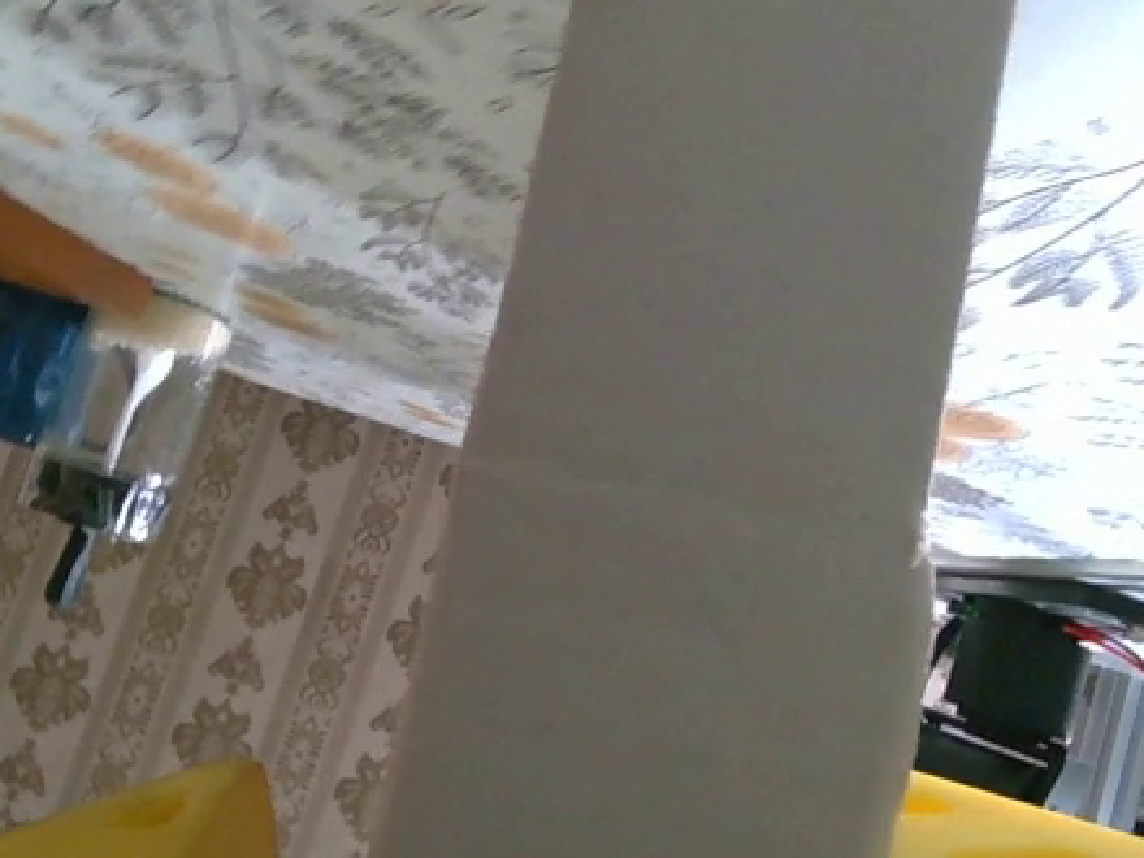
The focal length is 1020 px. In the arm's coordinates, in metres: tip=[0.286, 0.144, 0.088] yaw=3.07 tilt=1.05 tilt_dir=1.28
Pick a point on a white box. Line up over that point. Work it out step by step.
White box: pixel (737, 315)
Spot straight below the gripper: (793, 9)
Offset right in the image ~ -0.002 m
Offset up in the image ~ 0.038 m (measured parallel to the ground, though from here the point appears below the landing spot)
Image right, in the arm's axes = (cos(yaw), sin(yaw)) = (cos(3.07), sin(3.07)) = (-0.997, 0.072)
Image up, in the arm's axes = (-sin(yaw), cos(yaw)) = (-0.072, -0.997)
Move = offset right * image right + offset up * image up = -0.002 * (-0.997, 0.072) + 0.038 * (-0.072, -0.997) = (-0.001, -0.038) m
Target = tip + move = (0.286, 0.144) + (-0.001, -0.038) = (0.285, 0.106) m
Length of the move = sqrt((-0.001)**2 + (-0.038)**2) = 0.038 m
Lined up to begin with (within 0.02 m)? 0.038 >= 0.02, so no
